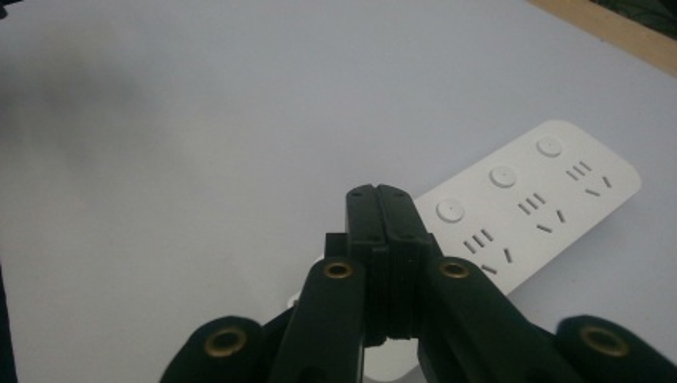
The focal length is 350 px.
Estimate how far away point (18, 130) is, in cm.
26.9
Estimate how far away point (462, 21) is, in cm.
35.0
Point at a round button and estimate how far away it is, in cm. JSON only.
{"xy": [449, 208], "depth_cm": 19.1}
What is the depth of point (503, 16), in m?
0.355
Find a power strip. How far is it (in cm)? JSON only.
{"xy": [506, 214], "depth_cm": 19.0}
